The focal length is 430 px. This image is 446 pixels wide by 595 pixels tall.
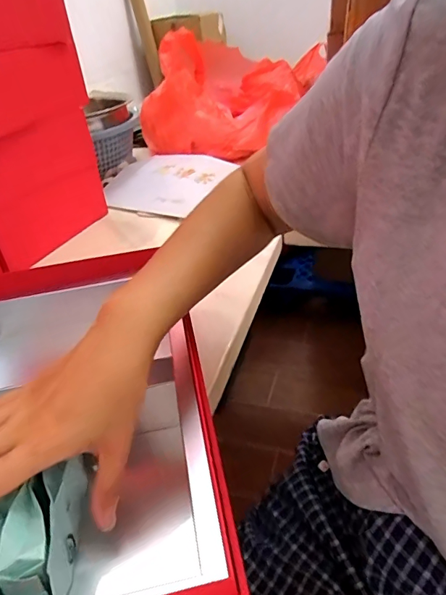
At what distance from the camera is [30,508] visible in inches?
10.29

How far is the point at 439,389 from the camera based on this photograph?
245 millimetres

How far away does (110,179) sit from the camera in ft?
2.944

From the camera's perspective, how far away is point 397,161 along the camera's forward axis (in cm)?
22.3

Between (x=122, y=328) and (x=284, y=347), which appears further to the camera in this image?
(x=284, y=347)

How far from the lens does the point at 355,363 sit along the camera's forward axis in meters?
1.540

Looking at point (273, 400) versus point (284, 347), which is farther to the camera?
point (284, 347)

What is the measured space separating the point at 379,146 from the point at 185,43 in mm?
934

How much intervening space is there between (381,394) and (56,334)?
1.174ft

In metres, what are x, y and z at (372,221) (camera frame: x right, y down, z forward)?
(0.086, -0.044, 0.247)

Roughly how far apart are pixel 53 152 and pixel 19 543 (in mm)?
560

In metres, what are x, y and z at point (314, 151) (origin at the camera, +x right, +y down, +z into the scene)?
(0.062, -0.098, 0.289)

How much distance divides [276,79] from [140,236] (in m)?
0.599

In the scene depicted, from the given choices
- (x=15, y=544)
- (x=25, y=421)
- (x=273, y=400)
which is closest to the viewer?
(x=15, y=544)

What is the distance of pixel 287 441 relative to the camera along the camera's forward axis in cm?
126.3

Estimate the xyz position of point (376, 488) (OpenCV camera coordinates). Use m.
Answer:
(0.131, 0.164, 0.368)

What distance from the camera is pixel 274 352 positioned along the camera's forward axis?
4.952 feet

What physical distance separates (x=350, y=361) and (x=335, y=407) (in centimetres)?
20.2

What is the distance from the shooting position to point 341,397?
1.456m

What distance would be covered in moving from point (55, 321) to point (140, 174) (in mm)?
479

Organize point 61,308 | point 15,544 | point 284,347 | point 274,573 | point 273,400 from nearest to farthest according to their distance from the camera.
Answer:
point 15,544
point 274,573
point 61,308
point 273,400
point 284,347

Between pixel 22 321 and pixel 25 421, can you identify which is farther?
pixel 22 321

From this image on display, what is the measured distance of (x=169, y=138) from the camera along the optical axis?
101.8 cm
